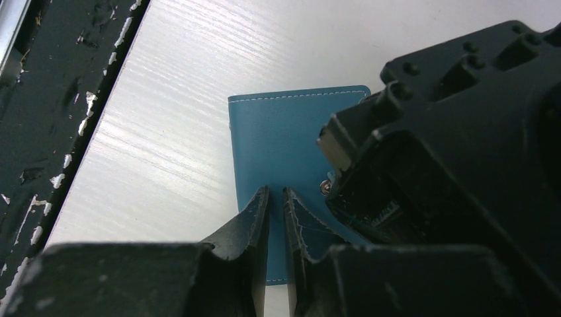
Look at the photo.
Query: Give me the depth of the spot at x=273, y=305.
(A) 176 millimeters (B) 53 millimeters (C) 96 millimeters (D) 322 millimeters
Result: (A) 176 millimeters
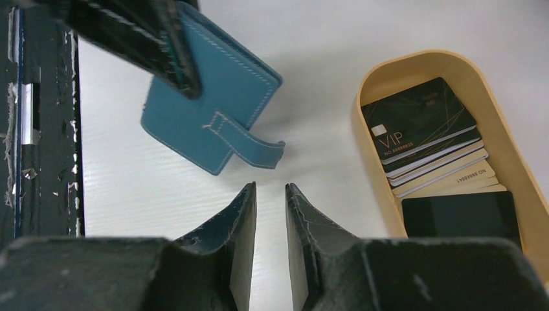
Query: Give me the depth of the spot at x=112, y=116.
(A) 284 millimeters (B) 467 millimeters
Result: (A) 284 millimeters
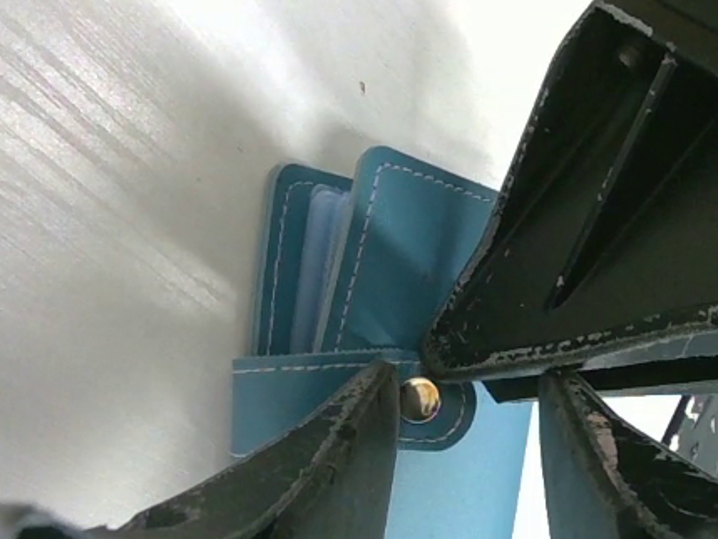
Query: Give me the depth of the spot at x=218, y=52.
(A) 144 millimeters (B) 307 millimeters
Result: (A) 144 millimeters
